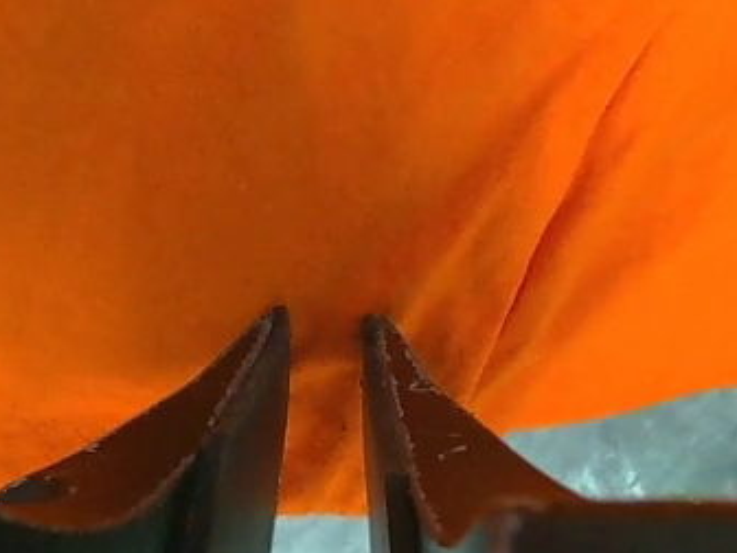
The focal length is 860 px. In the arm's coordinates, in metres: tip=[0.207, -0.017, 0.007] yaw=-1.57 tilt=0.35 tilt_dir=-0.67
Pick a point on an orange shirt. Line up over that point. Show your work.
Orange shirt: at (606, 44)
Going straight down, the gripper lands at: (320, 327)
Gap right in the picture ≈ 0.048 m
Gap up in the picture ≈ 0.047 m
Picture right, in the arm's axes = (cos(yaw), sin(yaw)) = (cos(-1.57), sin(-1.57)) = (0.001, -1.000)
Picture up, in the arm's axes = (-sin(yaw), cos(yaw)) = (1.000, 0.001)
Move = gap right * picture right + gap up * picture up = 0.048 * (0.001, -1.000) + 0.047 * (1.000, 0.001) = (0.047, -0.048) m
New position = tip + move = (0.207, -0.017) + (0.047, -0.048) = (0.254, -0.065) m
Distance to move = sqrt(0.047^2 + (-0.048)^2) = 0.067 m
Lined up before moving (within 0.02 m)? 0.067 >= 0.02, so no
